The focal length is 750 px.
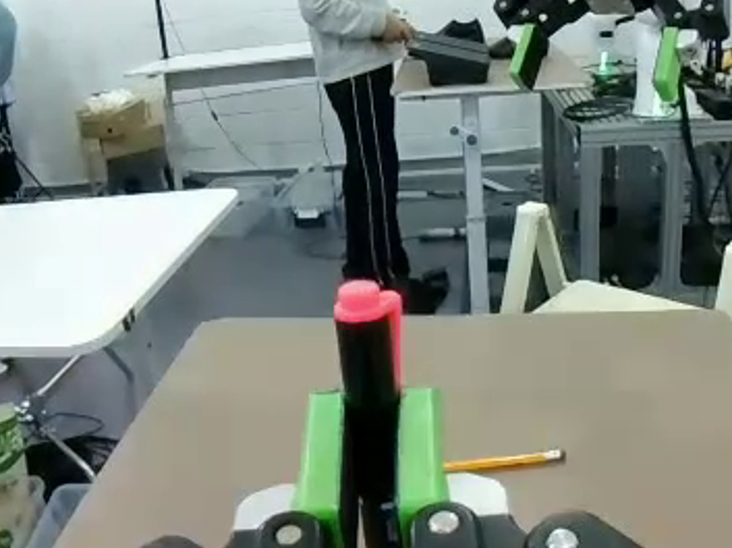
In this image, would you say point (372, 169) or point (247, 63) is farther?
point (247, 63)

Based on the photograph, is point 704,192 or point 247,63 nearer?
point 704,192

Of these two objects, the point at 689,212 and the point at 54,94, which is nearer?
the point at 689,212

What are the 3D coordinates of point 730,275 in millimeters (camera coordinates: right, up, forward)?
(534, -5, 1014)

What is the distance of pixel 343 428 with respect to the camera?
13.9 cm

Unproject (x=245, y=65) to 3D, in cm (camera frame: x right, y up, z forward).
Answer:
(-56.5, 97.2, 339.9)

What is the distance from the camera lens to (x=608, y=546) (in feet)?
0.33

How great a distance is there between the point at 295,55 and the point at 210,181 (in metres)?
1.34

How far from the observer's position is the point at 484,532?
0.360ft

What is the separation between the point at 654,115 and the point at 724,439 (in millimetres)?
1777

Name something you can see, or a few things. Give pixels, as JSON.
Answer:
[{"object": "yellow-orange pencil", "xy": [502, 461]}]

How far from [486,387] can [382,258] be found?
6.977 feet

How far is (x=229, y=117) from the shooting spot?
4.25 m

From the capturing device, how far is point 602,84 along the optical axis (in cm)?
258.3

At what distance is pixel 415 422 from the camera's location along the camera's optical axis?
5.41 inches

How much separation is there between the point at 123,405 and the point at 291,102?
7.741 ft

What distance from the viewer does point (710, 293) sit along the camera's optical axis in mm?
2328

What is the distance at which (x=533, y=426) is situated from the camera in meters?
0.63
